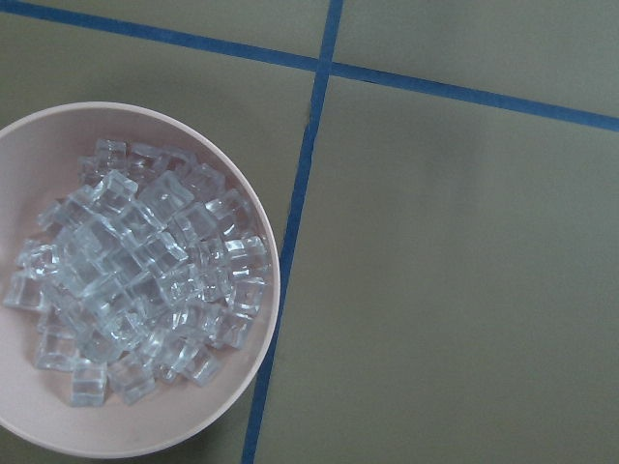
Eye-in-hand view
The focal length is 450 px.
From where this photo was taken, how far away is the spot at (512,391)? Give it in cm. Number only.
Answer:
35.0
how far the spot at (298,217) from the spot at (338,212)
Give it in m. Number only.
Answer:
0.031
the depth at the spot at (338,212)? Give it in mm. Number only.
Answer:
344
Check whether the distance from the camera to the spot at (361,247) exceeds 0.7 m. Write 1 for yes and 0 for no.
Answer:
0
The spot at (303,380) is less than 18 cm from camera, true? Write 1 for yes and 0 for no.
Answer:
0
